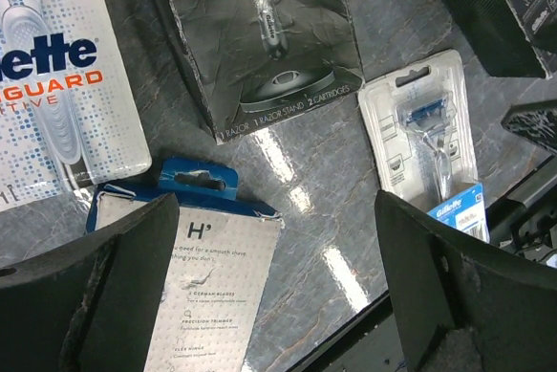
If the Gillette SkinGuard card at 54,123 were knocked straight sideways toward the closer of the photo's left and right edges, which edge would it head for, right or left? Answer: left
From the camera's view, which side of the gripper is the Gillette SkinGuard card at 54,123 not on, right or left? Answer: right
